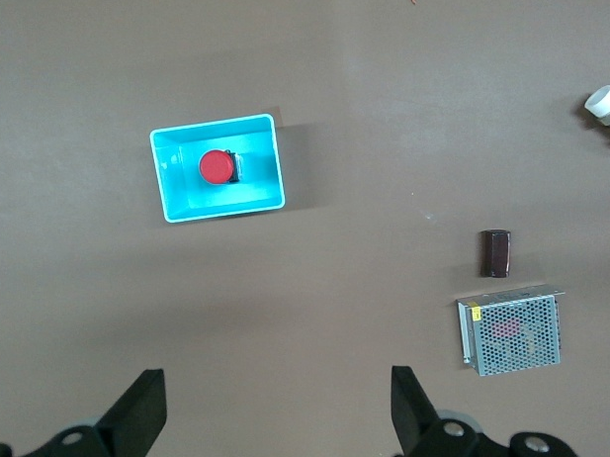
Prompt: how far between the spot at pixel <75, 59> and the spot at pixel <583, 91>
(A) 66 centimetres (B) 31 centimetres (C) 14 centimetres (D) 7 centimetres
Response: (A) 66 centimetres

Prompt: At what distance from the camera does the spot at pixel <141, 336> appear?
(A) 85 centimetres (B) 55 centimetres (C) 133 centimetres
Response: (B) 55 centimetres

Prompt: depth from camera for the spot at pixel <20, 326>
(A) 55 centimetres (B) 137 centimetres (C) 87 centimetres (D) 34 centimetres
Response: (A) 55 centimetres

